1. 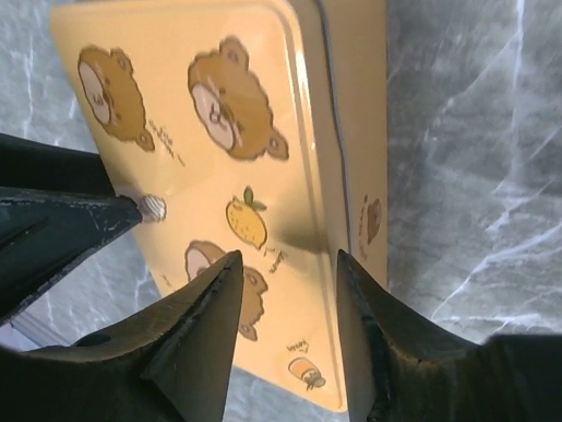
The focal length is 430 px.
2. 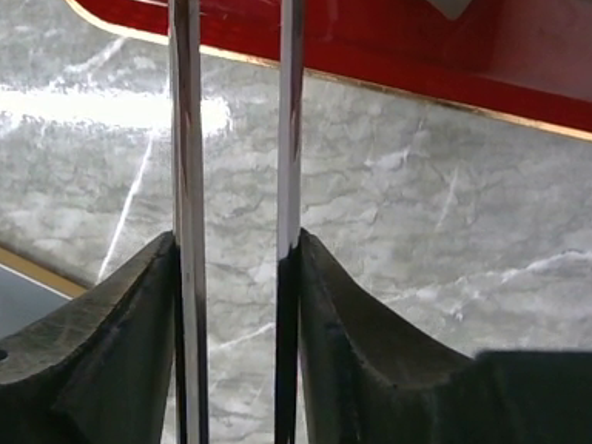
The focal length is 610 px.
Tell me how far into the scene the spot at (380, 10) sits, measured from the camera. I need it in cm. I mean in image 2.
Its depth is about 21.2 centimetres.

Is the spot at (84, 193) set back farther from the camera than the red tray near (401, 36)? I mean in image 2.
Yes.

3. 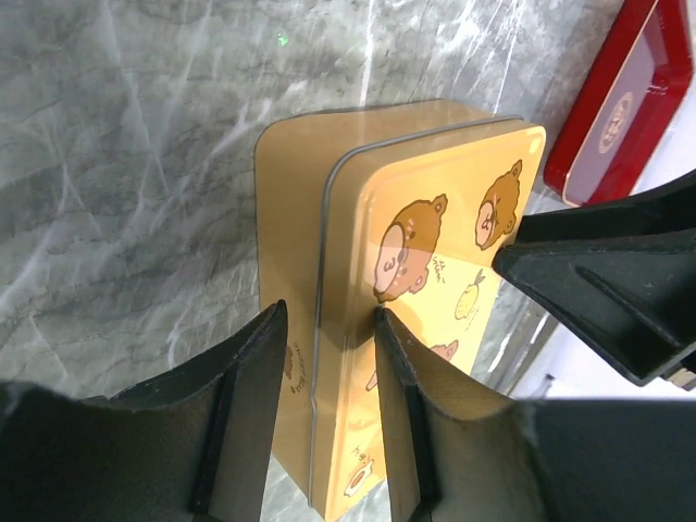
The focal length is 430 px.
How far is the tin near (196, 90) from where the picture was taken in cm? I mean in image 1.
14.2 centimetres or so.

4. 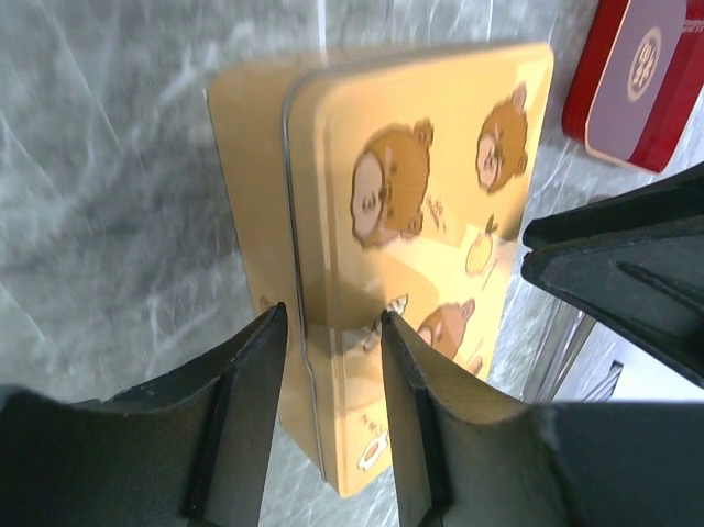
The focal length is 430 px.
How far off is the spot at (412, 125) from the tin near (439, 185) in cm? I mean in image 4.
I'd say 2.8 centimetres.

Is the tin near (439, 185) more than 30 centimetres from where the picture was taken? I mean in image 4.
No.

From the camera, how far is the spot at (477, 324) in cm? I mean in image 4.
Close to 21.4 centimetres.

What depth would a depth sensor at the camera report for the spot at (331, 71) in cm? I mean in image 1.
About 12.5 centimetres from the camera.

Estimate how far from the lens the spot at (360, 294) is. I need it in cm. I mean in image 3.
The camera is 13.6 centimetres from the spot at (360, 294).

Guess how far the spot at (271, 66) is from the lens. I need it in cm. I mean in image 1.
It's 12.0 centimetres away.

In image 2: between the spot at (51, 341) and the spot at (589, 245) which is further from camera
The spot at (589, 245) is the more distant one.

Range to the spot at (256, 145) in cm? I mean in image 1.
I'd say 14.0 centimetres.

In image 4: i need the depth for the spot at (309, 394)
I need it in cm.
Around 17.5 centimetres.

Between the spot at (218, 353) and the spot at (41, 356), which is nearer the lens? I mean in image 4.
The spot at (218, 353) is closest.

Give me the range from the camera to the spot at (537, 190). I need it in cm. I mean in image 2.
24.4 centimetres or so.

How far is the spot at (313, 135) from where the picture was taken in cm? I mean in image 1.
Around 12.7 centimetres.

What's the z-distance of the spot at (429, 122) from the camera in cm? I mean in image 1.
Its depth is about 16.6 centimetres.

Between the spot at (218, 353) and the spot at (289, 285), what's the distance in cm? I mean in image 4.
roughly 5.4 centimetres

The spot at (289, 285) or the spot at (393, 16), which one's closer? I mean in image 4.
Pretty sure it's the spot at (289, 285).

